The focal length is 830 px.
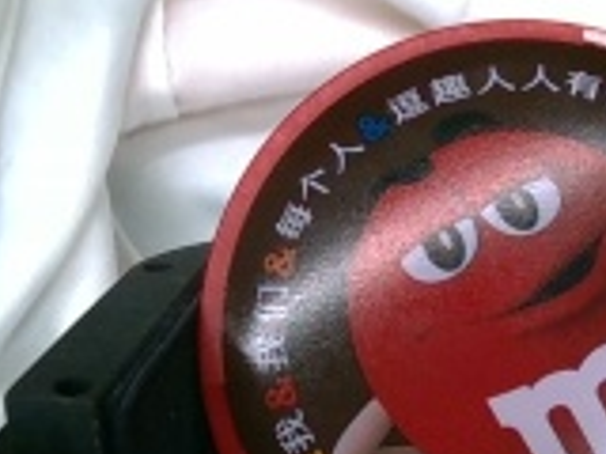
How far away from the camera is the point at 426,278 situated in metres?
0.071

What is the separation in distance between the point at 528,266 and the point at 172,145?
220mm

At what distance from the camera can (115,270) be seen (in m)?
0.242

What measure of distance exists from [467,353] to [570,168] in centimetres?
1.9

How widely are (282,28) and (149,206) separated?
0.071 meters

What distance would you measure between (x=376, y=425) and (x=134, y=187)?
221mm

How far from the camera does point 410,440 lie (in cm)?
6.8

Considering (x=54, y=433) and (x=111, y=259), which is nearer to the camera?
(x=54, y=433)

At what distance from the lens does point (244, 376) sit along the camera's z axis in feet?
0.244

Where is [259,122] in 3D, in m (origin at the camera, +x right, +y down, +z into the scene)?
(-0.012, -0.033, 0.276)

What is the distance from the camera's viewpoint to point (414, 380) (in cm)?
6.9

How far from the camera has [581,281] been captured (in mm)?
69

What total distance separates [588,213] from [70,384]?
0.045 m

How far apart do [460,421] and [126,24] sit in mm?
208

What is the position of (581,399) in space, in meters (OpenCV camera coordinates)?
(0.024, 0.015, 0.067)

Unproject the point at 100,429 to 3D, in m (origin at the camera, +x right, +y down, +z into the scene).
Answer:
(-0.015, 0.016, 0.066)

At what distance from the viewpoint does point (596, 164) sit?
7.0cm

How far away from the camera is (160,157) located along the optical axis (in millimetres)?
280

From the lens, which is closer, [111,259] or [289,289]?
[289,289]

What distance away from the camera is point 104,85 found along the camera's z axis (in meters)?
0.244
